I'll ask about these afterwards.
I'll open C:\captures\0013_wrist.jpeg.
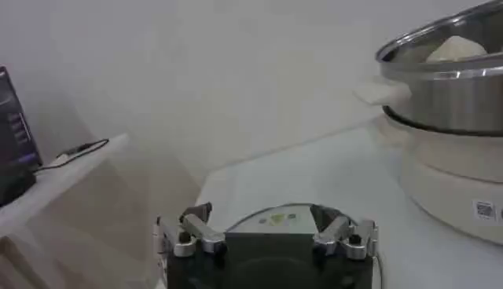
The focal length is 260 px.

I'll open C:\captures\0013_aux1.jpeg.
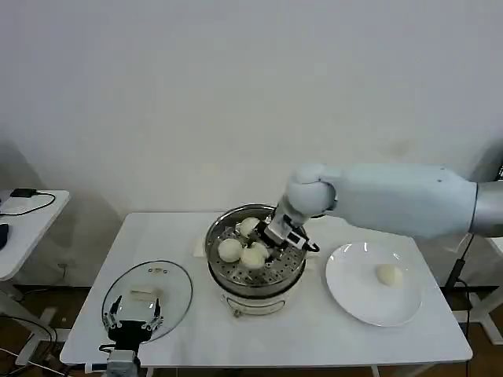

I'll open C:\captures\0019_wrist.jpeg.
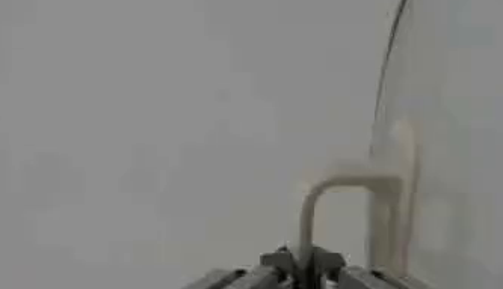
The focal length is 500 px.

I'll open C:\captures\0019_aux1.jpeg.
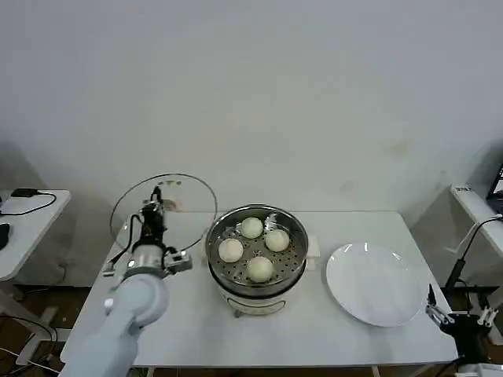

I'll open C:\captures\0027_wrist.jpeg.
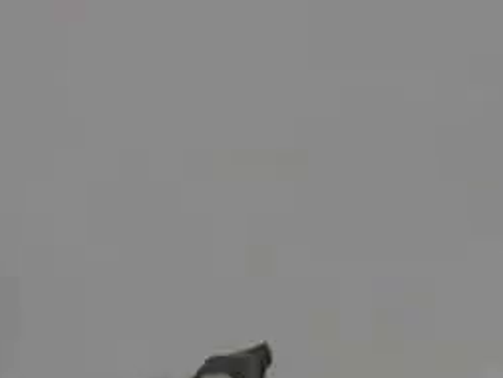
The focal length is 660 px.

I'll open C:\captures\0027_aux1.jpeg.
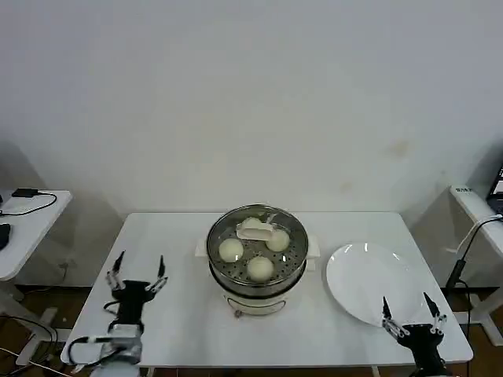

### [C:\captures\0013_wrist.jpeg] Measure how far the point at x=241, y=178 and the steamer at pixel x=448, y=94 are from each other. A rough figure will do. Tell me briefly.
About 50 cm.

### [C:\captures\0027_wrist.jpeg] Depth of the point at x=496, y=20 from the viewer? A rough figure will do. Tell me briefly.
That's 51 cm.

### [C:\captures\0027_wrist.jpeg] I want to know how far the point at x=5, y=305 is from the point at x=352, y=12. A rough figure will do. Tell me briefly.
About 39 cm apart.

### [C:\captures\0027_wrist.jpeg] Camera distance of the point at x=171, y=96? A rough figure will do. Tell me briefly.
Roughly 56 cm.

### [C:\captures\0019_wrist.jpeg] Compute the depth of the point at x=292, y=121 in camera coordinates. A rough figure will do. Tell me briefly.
Roughly 51 cm from the viewpoint.

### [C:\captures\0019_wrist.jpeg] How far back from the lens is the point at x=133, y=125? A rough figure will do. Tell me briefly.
I'd estimate 53 cm.

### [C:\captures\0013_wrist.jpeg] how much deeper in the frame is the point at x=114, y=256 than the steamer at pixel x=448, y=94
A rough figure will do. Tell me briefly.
Just about 76 cm.

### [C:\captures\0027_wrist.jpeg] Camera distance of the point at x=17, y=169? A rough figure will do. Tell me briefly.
Roughly 60 cm.

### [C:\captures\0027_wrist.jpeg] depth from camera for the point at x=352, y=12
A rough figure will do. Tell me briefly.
53 cm from the camera.

